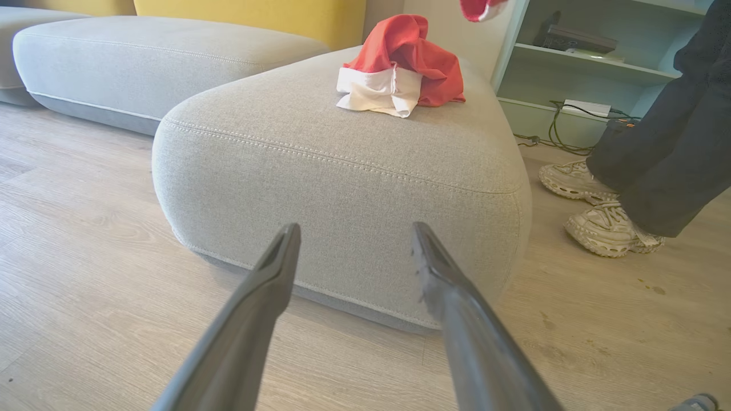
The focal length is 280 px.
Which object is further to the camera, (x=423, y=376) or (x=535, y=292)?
(x=535, y=292)

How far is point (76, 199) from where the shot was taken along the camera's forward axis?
0.724 metres

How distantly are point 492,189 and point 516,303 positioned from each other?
0.413 m

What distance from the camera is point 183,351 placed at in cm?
45.6

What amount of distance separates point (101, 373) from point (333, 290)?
382 millimetres

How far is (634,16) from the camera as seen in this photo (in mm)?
1157

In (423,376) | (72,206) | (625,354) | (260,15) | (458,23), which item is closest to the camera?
(423,376)

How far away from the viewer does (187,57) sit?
2.570 ft

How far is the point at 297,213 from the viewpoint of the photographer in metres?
0.375

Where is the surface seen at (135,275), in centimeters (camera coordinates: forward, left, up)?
(56.2, 46.3, -15.9)

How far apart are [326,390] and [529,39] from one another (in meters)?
1.635

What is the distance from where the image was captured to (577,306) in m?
0.613

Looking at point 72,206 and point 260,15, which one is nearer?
point 72,206

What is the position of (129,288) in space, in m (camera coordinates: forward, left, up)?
(0.538, 0.455, -0.178)

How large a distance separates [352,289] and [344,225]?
4.58 inches

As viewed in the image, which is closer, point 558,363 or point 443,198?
point 443,198

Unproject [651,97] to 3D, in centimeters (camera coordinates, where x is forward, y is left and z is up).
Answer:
(124.4, -136.9, 47.8)

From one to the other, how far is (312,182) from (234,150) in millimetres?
117

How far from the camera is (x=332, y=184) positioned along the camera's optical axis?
1.129 ft

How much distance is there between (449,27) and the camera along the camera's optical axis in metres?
1.405

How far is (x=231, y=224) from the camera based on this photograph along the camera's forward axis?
42.1cm

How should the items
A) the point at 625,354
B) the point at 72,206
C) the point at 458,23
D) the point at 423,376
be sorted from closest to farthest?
the point at 423,376 < the point at 625,354 < the point at 72,206 < the point at 458,23

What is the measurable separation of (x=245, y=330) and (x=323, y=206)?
0.293m
